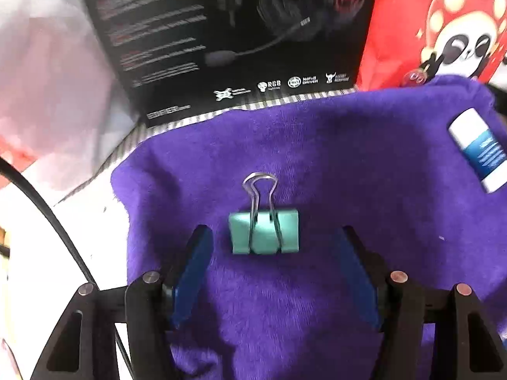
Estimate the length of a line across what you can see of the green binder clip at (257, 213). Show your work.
Physical size ≈ 4.0 cm
Opposite edges: (230, 214), (297, 212)
Apparent size = √((297 − 230)² + (214 − 212)²) = 67 px
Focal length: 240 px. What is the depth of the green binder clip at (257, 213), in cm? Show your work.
Distance from the camera = focal length × physical size / apparent size = 240 × 4.0 / 67 = 14.3 cm
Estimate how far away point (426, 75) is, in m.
0.19
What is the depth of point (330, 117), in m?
0.17
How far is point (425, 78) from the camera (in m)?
0.19
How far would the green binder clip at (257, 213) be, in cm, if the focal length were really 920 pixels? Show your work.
Distance from the camera = focal length × physical size / apparent size = 920 × 4.0 / 67 = 54.9 cm
